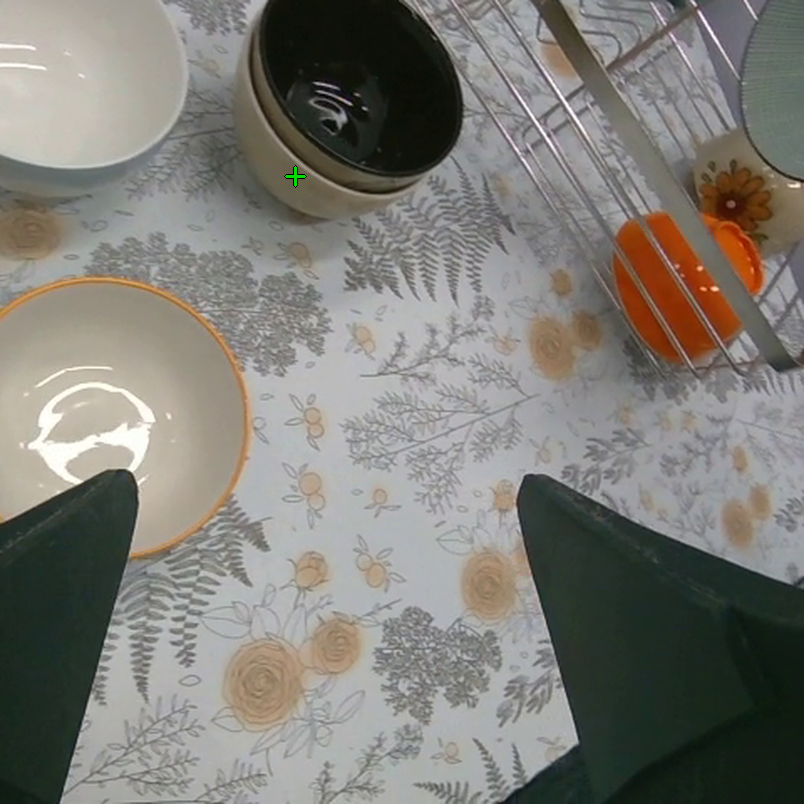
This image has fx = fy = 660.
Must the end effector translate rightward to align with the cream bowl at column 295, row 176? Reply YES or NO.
NO.
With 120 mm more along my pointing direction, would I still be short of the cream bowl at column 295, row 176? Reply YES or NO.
YES.
